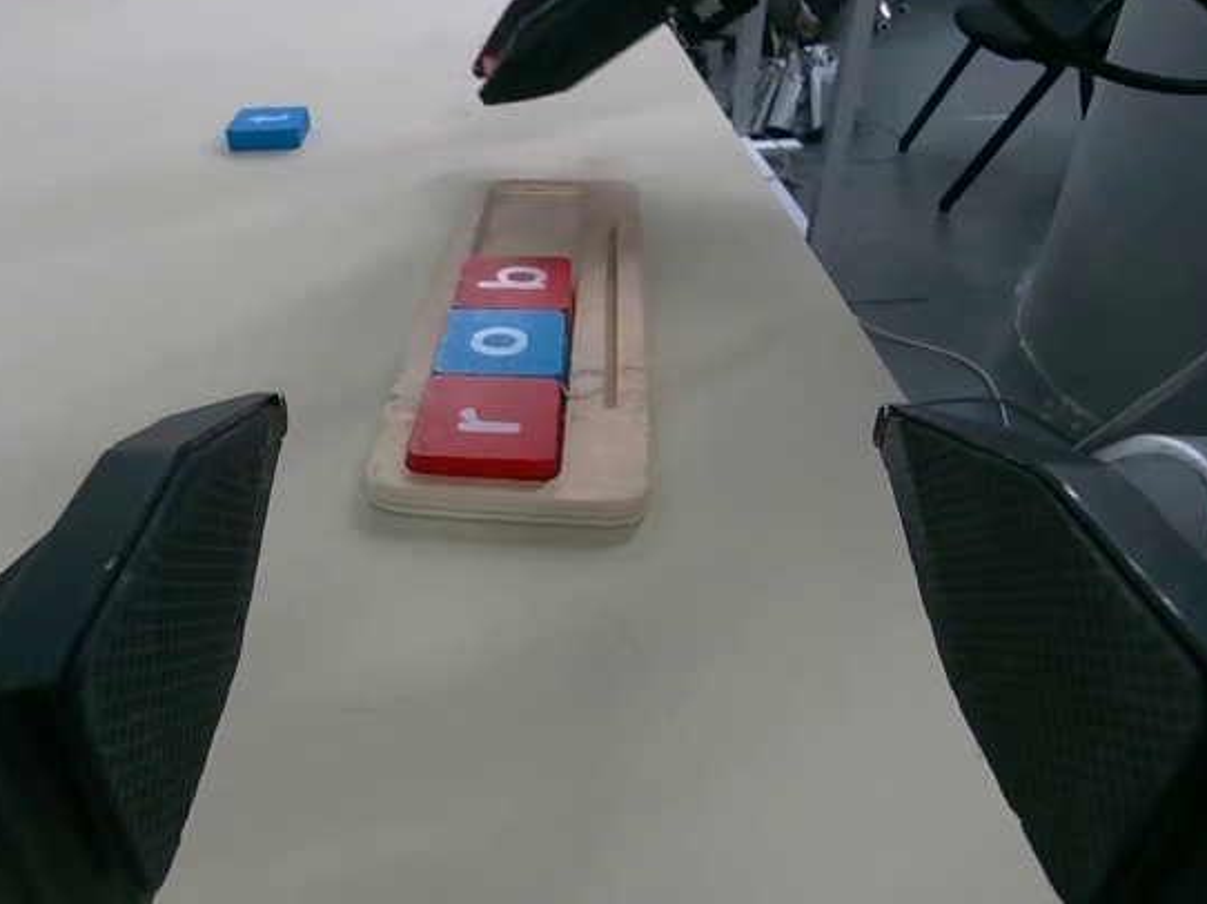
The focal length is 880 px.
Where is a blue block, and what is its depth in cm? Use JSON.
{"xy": [486, 341], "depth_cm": 21.4}
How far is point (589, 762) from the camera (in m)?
0.13
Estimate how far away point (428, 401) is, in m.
0.19
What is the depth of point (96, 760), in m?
0.06
